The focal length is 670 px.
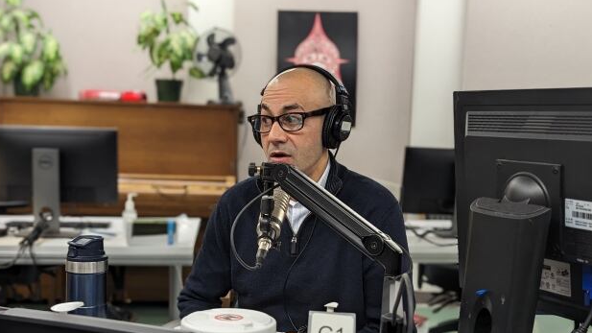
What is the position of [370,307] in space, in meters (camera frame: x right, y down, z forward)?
(0.19, 0.35, 1.68)

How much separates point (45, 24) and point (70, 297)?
15.8ft

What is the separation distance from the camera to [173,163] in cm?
475

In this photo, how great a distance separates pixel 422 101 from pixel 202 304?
406cm

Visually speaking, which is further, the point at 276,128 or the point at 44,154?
the point at 44,154

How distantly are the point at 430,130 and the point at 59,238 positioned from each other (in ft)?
10.8

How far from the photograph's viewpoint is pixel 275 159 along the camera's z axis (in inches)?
68.1

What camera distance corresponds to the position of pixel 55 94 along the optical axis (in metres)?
5.55

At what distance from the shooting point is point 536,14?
16.7 ft

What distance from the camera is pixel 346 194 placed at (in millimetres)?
1784

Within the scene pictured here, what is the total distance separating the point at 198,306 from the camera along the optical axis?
1.69m

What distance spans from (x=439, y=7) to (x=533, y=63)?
87 centimetres

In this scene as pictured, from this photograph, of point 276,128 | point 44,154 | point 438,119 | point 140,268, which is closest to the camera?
point 276,128

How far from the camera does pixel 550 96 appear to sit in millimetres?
1092

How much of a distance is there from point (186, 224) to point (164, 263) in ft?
1.62

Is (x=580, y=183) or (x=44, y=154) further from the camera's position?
(x=44, y=154)

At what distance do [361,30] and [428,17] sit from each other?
1.86ft

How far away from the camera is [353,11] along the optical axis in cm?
562

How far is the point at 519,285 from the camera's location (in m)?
1.01

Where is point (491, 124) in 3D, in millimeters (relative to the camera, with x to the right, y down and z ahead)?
(345, -74, 1192)

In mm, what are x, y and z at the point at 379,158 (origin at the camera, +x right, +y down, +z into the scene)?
(717, -66, 5787)

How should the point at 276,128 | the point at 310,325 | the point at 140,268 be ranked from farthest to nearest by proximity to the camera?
the point at 140,268, the point at 276,128, the point at 310,325

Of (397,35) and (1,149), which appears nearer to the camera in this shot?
(1,149)
